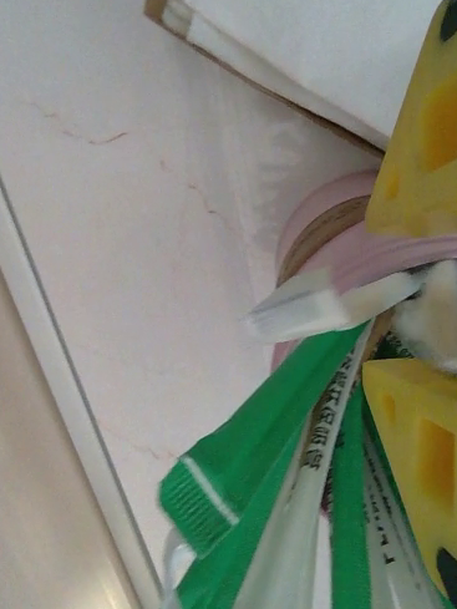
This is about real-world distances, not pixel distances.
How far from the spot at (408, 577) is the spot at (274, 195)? 195 millimeters
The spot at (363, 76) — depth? 215 millimeters
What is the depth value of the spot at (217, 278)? 297 millimeters
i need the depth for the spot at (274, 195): 275 millimeters
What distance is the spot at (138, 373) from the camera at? 328 millimeters
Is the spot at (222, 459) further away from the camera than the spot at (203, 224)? No
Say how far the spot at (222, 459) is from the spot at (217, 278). 215 millimeters
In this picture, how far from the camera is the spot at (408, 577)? 140 millimeters
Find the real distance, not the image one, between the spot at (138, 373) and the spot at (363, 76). 220 millimeters
